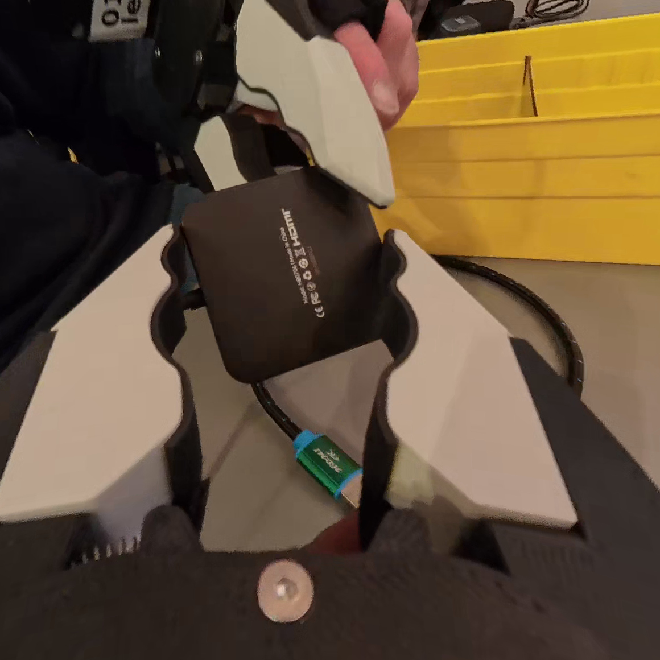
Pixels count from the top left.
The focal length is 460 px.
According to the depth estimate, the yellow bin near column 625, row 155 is 251 mm from the camera.
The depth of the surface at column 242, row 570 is 54 mm.
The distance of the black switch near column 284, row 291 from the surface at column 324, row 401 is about 124 mm.
